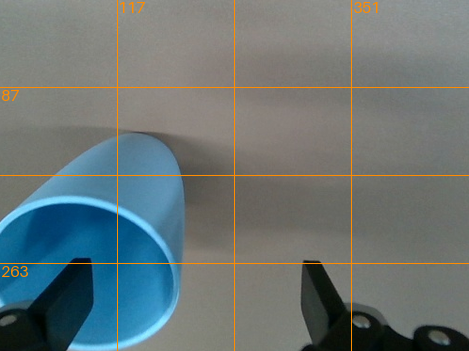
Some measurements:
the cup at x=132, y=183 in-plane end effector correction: left 1.2 inches, then up 1.6 inches
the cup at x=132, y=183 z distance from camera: 6.3 inches
